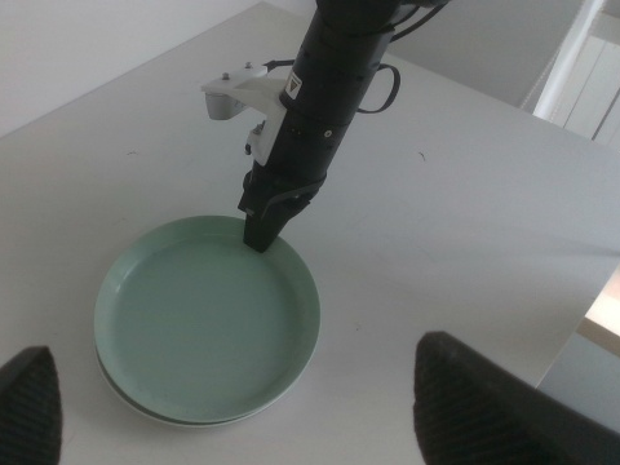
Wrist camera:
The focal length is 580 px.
TCP approach offset of the mint green bowl at (203, 323) (inches) ... 14.0
the mint green bowl at (203, 323) left/right of gripper ... left
